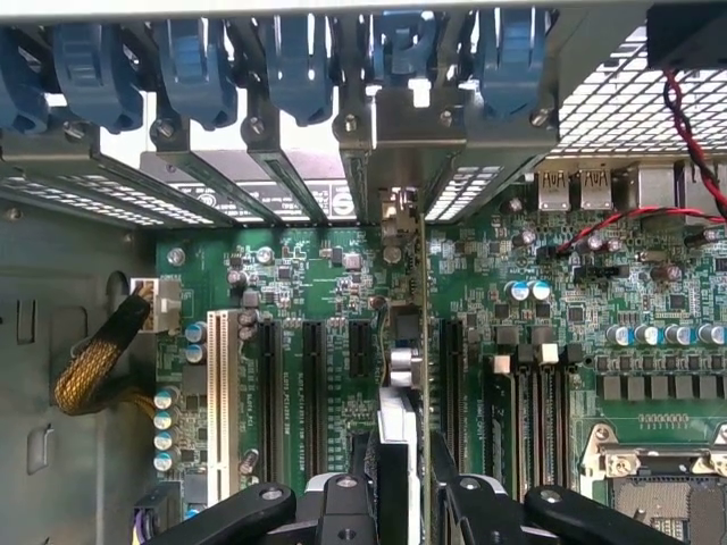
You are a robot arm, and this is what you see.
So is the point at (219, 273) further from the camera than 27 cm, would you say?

No.

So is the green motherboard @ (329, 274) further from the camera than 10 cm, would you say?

Yes.

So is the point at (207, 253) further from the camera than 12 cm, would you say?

Yes.

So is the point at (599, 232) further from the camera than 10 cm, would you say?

Yes.

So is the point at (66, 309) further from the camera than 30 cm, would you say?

No.

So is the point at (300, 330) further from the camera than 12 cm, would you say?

Yes.

